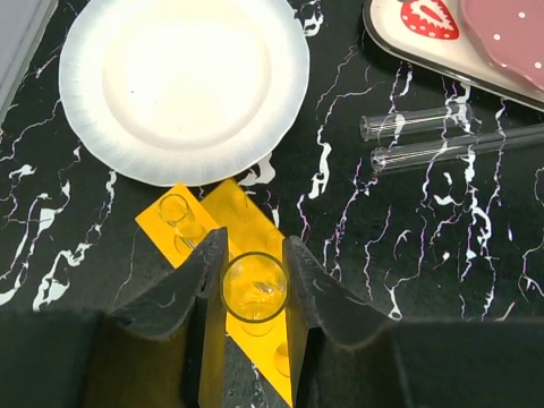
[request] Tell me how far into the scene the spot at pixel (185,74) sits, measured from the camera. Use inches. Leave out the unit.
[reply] 15.3
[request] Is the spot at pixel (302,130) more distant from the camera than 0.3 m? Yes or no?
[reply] Yes
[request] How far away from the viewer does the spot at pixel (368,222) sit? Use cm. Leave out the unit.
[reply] 37.7
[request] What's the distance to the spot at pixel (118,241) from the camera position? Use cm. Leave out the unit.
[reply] 36.9
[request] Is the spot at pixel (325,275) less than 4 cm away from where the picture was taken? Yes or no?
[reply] No
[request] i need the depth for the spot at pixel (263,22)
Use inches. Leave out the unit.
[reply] 14.8
